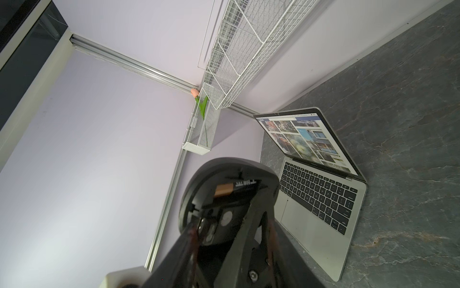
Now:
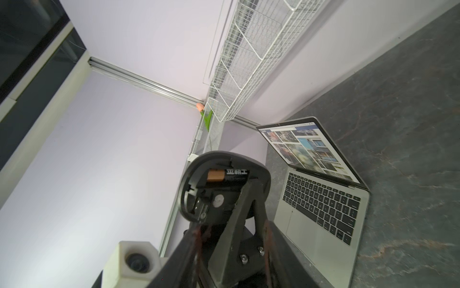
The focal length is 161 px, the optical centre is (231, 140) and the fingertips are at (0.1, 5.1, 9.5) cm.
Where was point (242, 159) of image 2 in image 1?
[252, 167]
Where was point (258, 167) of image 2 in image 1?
[268, 175]
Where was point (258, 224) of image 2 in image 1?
[265, 232]
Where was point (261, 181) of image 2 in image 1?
[271, 189]
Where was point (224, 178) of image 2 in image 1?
[232, 191]
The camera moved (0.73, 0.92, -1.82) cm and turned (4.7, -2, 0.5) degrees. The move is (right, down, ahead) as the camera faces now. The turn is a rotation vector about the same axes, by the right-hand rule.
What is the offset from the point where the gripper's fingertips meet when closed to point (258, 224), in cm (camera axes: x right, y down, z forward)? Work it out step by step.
In image 1: (265, 232)
Lens distortion: small
With the camera's turn undone = (265, 232) rotated by (-4.7, 2, -0.5) degrees = (274, 251)
Parallax in y = 251 - 224 = 27 px
Pixels from centre = 251 - 140 = 111 px
Depth = (focal length * move down - pixels from centre * move ahead) / parallax = (161 * 0.92 - 111 * (-1.82)) / 27 = (148.12 - (-202.02)) / 27 = 350.14 / 27 = 13.0 cm
Right of the camera ~ 2.2 cm
Down from the camera ~ 6.3 cm
Offset = (right, down, depth) - fingertips = (2.2, 6.3, 13.0) - (0.1, 5.1, 9.5) = (2.1, 1.2, 3.5) cm
Between the fingers? no
